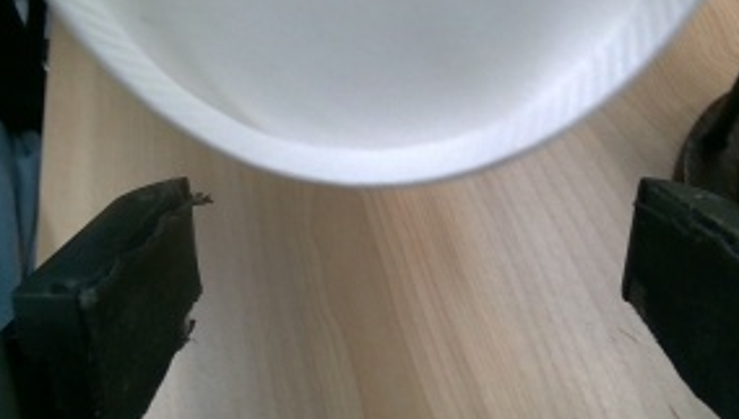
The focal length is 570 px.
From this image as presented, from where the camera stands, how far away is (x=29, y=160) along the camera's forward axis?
0.267 metres

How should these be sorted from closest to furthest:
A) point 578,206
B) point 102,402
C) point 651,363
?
point 102,402, point 651,363, point 578,206

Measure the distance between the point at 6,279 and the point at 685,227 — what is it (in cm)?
22.6

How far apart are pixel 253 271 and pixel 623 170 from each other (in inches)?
5.74

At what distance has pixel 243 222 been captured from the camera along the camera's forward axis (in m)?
0.228

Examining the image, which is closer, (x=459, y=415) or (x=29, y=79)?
(x=459, y=415)

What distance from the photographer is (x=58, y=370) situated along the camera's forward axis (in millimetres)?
65

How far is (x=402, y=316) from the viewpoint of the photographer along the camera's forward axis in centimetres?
20.0

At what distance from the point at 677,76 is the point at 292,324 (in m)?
0.184

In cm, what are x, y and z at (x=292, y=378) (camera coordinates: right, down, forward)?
(-2.6, 5.7, 19.5)

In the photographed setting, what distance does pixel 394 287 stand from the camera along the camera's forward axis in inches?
8.08

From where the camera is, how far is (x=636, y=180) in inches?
8.33

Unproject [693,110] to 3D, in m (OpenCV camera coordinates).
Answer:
(0.129, -0.039, 0.222)

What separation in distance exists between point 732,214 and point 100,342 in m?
0.085

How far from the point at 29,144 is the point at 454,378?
25.9cm

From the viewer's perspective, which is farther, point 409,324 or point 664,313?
point 409,324

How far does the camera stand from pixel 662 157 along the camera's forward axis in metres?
0.215

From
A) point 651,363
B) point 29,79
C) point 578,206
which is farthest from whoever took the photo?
point 29,79

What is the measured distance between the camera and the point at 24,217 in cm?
24.4

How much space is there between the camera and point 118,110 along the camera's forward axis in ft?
0.878

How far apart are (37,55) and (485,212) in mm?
290

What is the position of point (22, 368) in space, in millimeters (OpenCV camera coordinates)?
(-40, 18, 65)

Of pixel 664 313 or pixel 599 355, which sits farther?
pixel 599 355
